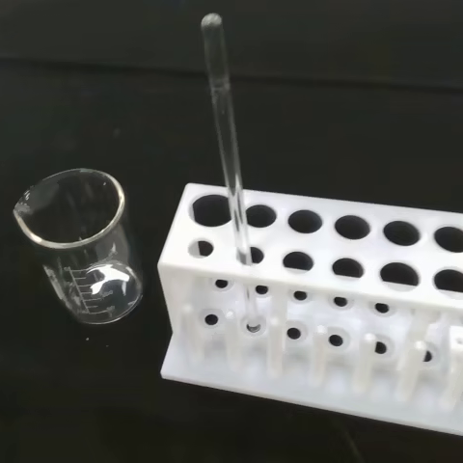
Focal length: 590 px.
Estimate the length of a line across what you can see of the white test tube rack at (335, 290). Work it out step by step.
True size ≈ 13.2 cm
Edges: (329, 410), (352, 201)
Size in the image = √((352 − 329)² + (410 − 201)²) = 210 px
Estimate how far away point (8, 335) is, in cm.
42.7
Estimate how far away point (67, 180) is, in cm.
39.6
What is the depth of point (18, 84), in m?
0.623
